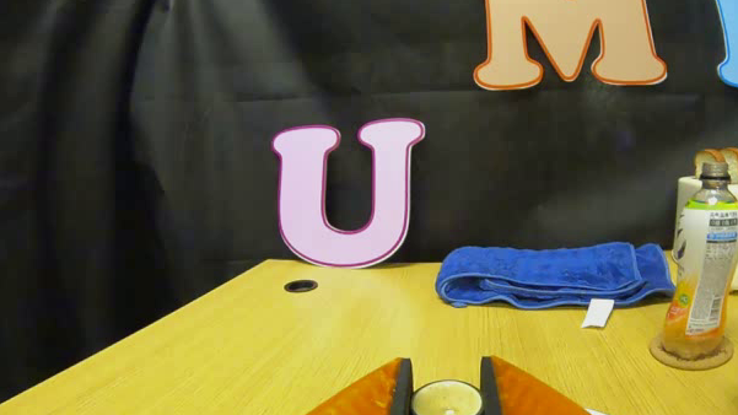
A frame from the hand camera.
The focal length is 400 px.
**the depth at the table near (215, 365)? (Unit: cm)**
36.4 cm.

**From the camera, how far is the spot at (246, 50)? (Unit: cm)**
78.2 cm.

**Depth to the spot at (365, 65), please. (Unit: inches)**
27.9 in.

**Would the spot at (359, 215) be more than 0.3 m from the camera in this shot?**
Yep.

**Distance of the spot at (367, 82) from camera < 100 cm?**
Yep.

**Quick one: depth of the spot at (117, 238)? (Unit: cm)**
68.1 cm.

